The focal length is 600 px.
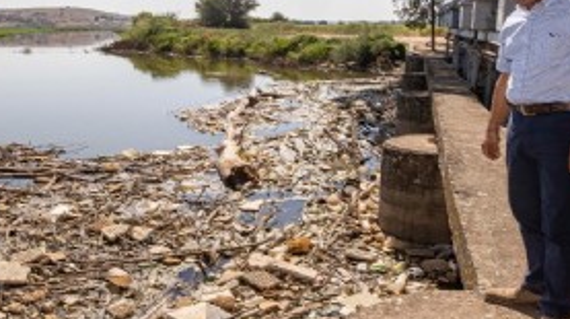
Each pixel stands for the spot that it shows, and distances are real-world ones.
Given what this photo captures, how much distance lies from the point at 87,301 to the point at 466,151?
443 cm

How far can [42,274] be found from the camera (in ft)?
21.2

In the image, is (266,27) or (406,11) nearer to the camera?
(406,11)

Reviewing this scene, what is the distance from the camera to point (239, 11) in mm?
67802

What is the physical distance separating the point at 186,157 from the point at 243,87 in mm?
13862

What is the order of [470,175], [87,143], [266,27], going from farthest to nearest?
[266,27]
[87,143]
[470,175]

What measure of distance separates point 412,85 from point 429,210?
923 centimetres

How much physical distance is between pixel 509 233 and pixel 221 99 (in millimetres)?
18079

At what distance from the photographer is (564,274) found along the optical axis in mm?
2828

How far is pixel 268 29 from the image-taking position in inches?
2268

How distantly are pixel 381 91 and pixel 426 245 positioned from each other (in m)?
14.7

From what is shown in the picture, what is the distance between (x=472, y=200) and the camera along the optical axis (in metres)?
5.24

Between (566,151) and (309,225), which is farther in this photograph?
(309,225)

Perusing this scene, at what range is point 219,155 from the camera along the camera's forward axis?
12032 mm

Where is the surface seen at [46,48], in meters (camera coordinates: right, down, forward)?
(-26.69, -12.39, 63.32)

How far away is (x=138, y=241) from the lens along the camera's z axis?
7517mm

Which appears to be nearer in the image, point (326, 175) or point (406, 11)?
point (326, 175)

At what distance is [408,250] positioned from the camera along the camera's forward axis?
711cm

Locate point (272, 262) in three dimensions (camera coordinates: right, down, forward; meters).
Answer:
(-0.16, 1.10, 6.58)

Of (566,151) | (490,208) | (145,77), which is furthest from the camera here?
(145,77)

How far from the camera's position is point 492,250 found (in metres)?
4.19

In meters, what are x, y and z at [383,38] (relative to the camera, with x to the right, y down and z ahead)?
(5.04, -6.41, 31.48)

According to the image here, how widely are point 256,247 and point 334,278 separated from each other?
4.19 feet
